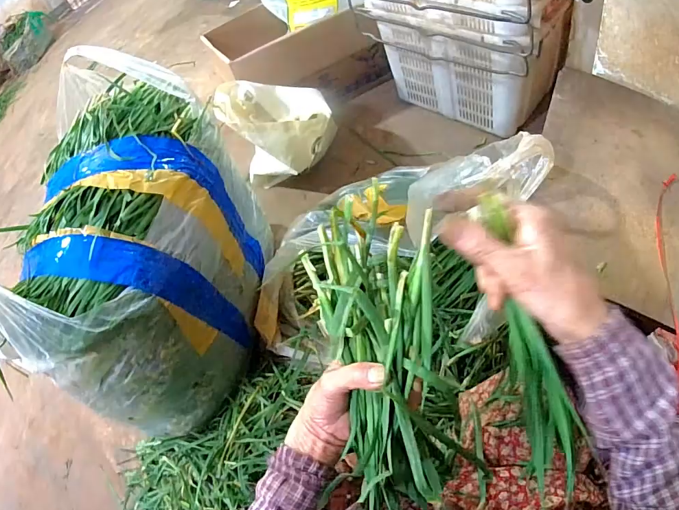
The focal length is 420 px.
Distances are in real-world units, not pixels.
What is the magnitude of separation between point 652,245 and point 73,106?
3.107 feet

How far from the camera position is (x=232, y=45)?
1.170m

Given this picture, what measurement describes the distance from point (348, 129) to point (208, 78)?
2.696 ft

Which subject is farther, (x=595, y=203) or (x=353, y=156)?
(x=353, y=156)

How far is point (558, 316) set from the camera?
0.236 m

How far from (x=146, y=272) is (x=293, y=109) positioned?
661 mm

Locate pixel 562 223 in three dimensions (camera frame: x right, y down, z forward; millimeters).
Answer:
(295, -47, 506)

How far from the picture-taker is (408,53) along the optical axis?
3.408 ft

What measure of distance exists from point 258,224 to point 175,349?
0.339 m

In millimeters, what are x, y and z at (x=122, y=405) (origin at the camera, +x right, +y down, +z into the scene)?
(-358, 241, 596)

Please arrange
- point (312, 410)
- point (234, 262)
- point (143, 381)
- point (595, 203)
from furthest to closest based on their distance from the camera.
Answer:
point (234, 262) > point (143, 381) > point (595, 203) > point (312, 410)

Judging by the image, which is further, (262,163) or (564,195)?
(262,163)

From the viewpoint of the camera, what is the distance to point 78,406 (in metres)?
0.971

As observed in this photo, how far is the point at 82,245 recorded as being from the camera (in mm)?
507

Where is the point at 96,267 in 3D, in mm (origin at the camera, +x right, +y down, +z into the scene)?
(-311, 11, 477)

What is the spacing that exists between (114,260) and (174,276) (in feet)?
0.287

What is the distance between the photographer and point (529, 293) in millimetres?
246

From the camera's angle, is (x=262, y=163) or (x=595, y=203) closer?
(x=595, y=203)

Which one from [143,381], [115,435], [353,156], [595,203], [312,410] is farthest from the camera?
[353,156]

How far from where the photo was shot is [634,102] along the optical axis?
0.578 m

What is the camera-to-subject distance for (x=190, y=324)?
59.0 centimetres

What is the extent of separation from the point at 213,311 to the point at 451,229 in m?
0.487

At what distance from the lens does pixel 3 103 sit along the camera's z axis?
8.175 feet
